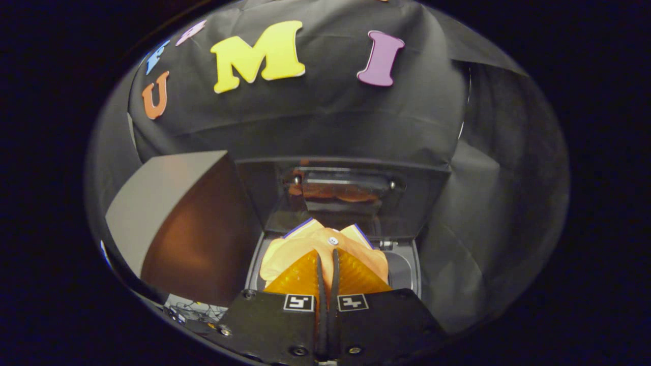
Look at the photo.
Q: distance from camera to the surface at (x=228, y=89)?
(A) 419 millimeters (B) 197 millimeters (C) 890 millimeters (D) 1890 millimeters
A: A
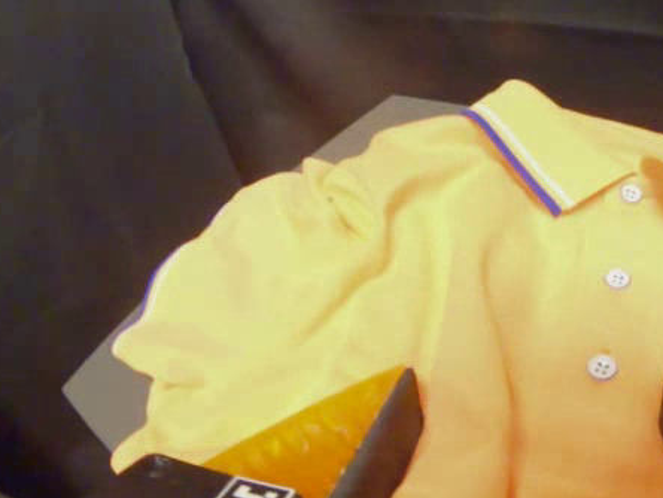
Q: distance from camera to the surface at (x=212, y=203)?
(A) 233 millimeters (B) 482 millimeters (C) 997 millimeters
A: C
